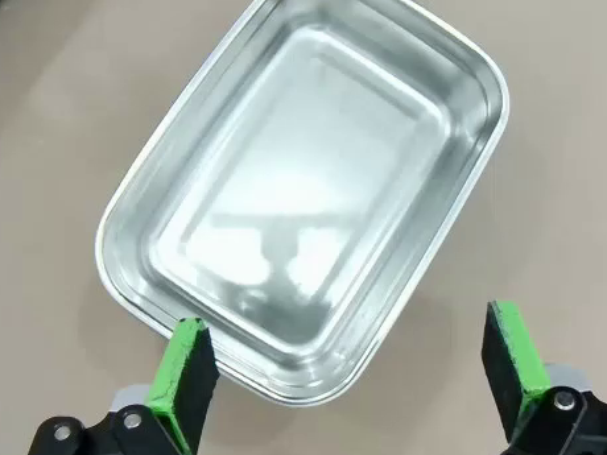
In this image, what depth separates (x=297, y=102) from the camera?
0.255 meters

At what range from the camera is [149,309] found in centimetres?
20.3

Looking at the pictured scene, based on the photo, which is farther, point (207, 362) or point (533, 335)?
point (533, 335)

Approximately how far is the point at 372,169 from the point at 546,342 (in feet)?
0.490

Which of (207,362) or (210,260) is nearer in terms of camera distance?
(207,362)

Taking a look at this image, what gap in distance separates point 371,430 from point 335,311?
0.236 feet

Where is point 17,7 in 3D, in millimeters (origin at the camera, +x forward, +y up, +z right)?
(247, 138, -187)

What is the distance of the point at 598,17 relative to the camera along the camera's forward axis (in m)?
0.272

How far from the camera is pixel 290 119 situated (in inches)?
10.01

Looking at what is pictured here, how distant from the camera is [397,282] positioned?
0.699 ft

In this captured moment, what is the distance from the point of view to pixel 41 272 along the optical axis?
24.2 cm

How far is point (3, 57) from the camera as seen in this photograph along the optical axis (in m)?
0.245

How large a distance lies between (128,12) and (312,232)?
169mm

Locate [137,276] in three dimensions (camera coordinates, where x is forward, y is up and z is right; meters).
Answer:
(0.232, -0.025, -0.084)

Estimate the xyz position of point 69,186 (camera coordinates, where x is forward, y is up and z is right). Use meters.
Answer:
(0.245, 0.022, -0.131)

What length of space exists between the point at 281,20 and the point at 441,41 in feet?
0.298

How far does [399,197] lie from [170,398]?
0.183m

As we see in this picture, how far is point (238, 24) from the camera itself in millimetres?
200

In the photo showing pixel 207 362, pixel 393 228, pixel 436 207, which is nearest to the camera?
pixel 207 362

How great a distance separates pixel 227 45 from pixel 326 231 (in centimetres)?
10.8

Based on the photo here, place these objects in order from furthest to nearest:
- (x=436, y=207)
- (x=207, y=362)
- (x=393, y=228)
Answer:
1. (x=393, y=228)
2. (x=436, y=207)
3. (x=207, y=362)

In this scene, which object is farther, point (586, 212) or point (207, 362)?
point (586, 212)

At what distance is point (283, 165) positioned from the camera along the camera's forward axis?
0.253 metres
